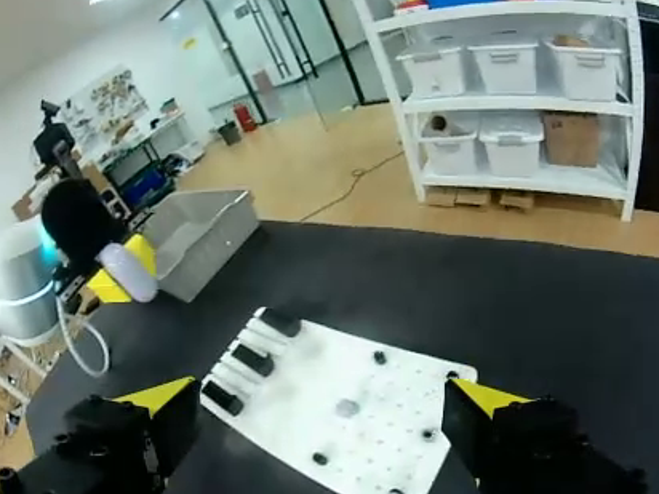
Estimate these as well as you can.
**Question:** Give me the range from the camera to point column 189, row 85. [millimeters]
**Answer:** 4313 mm

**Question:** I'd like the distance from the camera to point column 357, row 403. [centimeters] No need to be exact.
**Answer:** 30 cm

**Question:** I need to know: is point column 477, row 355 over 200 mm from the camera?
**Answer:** Yes

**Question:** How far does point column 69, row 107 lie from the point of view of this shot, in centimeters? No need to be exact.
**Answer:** 291 cm

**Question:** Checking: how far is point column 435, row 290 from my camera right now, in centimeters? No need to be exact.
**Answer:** 39 cm

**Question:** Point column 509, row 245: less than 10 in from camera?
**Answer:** No

